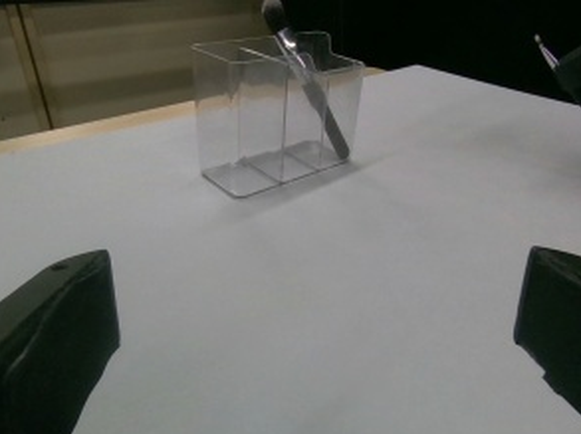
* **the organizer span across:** 13 cm
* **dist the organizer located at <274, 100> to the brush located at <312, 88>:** 3 cm
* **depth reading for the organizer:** 30 cm
